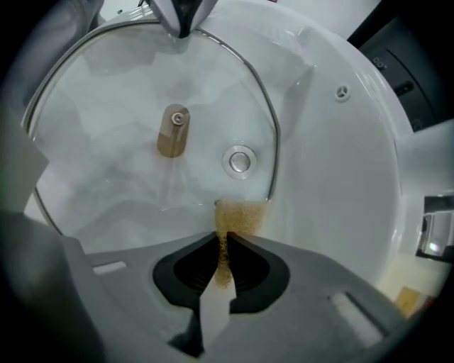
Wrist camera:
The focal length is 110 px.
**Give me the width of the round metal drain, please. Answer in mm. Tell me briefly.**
Best guess: 58 mm.

